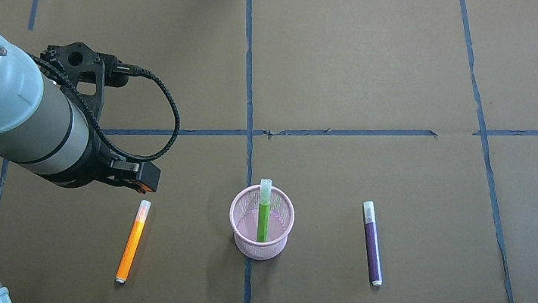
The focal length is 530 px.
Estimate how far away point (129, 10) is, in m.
0.984
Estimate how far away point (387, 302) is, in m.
0.796
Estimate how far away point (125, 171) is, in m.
0.569
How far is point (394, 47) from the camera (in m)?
0.963
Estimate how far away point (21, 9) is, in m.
0.983
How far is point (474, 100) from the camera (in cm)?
92.9
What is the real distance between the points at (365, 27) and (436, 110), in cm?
20.4
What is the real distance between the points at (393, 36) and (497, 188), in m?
0.332
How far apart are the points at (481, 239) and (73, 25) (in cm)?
80.1
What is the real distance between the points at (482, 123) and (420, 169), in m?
0.143
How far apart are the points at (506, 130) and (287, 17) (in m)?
0.439
